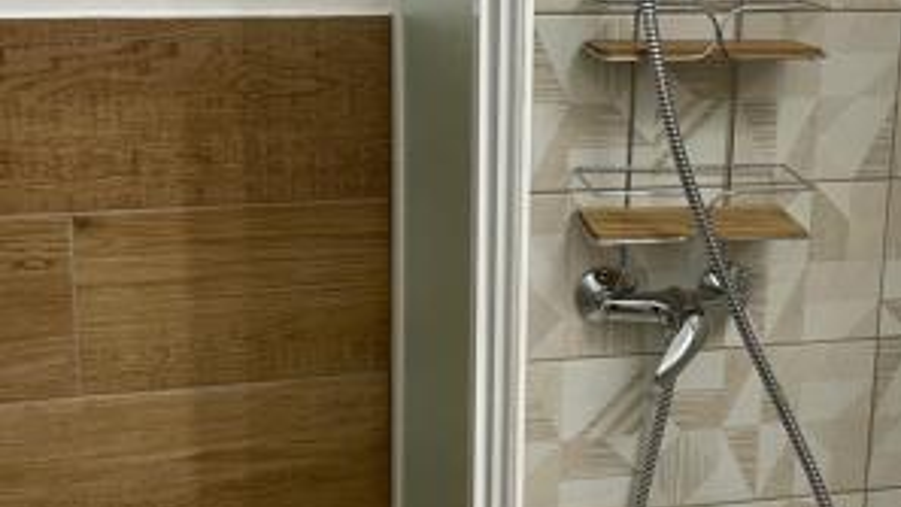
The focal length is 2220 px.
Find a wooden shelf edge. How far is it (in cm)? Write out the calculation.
Location: (684, 223)
Endpoints: (580, 220), (805, 229)
Apparent size = √((805 - 580)² + (229 - 220)²) = 225 px
Real size ≈ 23.3 cm
Distance from the camera = focal length · real size / apparent size = 2220 · 23.3 / 225 = 229.9 cm
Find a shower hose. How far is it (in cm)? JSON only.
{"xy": [747, 341], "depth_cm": 234.8}
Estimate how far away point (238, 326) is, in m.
2.363
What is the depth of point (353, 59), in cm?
233.7
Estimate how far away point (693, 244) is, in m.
2.333
